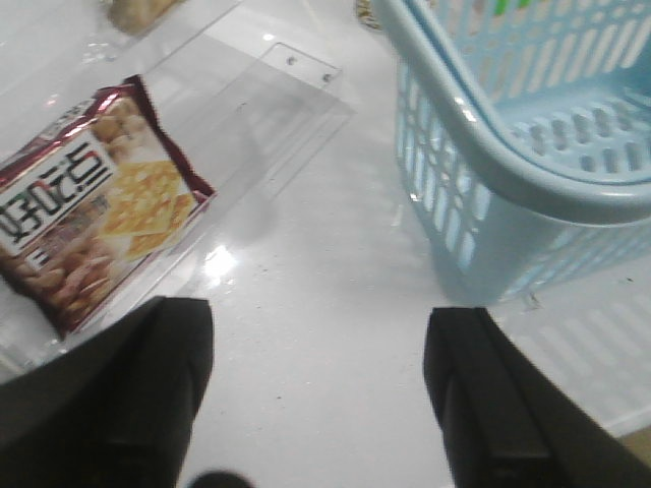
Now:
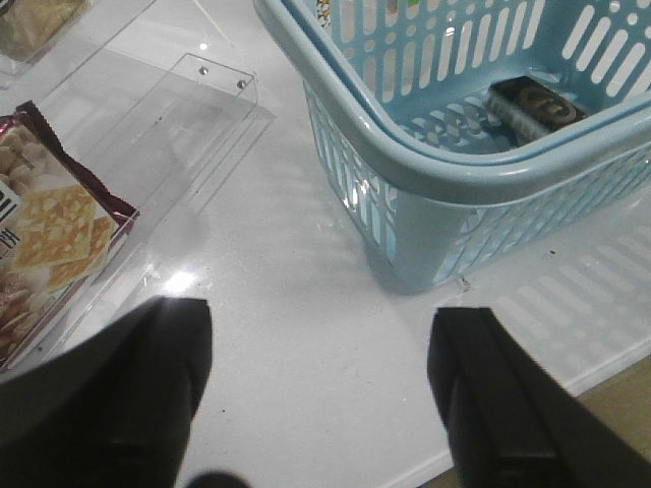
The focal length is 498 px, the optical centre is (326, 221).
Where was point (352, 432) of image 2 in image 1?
[406, 437]
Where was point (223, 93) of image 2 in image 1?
[307, 84]
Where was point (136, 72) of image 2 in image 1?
[224, 58]
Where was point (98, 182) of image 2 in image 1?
[183, 160]
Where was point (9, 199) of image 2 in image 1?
[107, 167]
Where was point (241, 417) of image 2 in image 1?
[296, 404]
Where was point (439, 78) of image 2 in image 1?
[529, 89]
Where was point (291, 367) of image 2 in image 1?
[349, 363]
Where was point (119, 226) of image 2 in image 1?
[198, 204]
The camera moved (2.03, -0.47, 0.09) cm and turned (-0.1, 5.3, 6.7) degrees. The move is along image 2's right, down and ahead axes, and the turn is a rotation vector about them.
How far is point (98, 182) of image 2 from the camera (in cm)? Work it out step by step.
In image 1: (183, 160)
Lens distortion: small
With the camera's turn undone = (183, 160) rotated by (0.1, -5.3, -6.7) degrees = (125, 178)
Disparity in x = 125 - 98 = 27 px
Pixels from centre = 125 - 326 = -201 px
Depth = (focal length · move right - pixels from centre · move ahead) / disparity = (498 · 2.03 - (-201) · 0.09) / 27 = (1010.94 - (-18.09)) / 27 = 1029.03 / 27 = 38.1 cm
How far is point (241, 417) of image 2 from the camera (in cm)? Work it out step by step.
In image 1: (296, 404)
Lens distortion: small
With the camera's turn undone = (296, 404) rotated by (0.1, -5.3, -6.7) degrees = (271, 409)
Disparity in x = 271 - 241 = 30 px
Pixels from centre = 271 - 326 = -55 px
Depth = (focal length · move right - pixels from centre · move ahead) / disparity = (498 · 2.03 - (-55) · 0.09) / 30 = (1010.94 - (-4.95)) / 30 = 1015.89 / 30 = 33.9 cm
